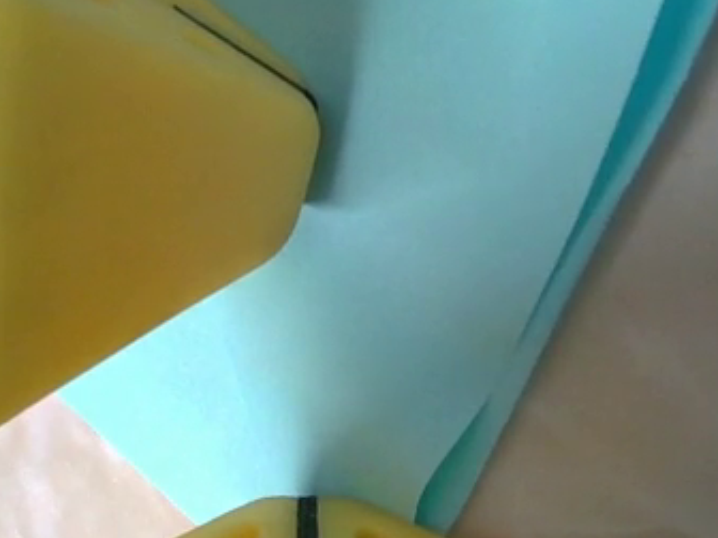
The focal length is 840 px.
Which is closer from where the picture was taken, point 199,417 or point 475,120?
point 475,120

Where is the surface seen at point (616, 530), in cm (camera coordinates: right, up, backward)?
(2.2, -2.3, -7.6)

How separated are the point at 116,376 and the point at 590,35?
0.245 ft

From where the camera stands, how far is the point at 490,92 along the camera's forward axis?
2.81 inches

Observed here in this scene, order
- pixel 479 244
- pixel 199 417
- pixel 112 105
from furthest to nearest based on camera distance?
1. pixel 199 417
2. pixel 479 244
3. pixel 112 105

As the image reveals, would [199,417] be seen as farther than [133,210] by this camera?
Yes

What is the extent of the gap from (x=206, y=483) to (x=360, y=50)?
0.058 m

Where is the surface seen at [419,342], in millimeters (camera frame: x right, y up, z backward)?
(6, -7, -82)

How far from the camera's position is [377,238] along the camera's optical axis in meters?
0.082

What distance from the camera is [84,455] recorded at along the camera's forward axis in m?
0.120

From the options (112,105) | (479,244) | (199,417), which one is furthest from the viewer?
(199,417)

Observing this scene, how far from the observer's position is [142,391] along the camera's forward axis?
10.8 centimetres

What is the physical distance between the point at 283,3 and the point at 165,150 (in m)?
0.027

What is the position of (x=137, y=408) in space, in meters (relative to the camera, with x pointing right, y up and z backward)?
(-0.029, -0.018, -0.110)

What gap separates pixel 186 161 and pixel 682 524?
5.1 centimetres

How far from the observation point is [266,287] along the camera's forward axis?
0.300 feet

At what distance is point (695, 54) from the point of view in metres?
0.062

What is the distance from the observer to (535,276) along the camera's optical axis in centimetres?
7.4

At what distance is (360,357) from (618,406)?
2.6 centimetres

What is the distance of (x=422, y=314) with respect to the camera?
0.267ft

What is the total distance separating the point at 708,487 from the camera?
0.231 feet

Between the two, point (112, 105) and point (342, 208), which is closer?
point (112, 105)
